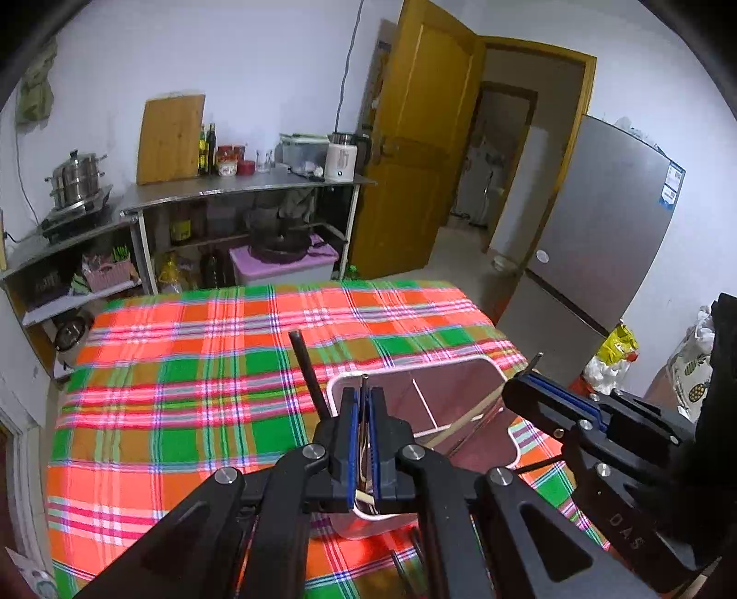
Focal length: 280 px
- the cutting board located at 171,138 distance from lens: 35.0 in
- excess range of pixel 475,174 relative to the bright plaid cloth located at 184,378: 115.9 in
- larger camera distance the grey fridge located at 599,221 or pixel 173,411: the grey fridge located at 599,221
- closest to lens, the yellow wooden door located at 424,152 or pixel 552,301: pixel 552,301
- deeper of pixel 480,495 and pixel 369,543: pixel 369,543
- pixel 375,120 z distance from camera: 48.4 in
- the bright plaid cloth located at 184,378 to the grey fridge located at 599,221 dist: 51.4 in
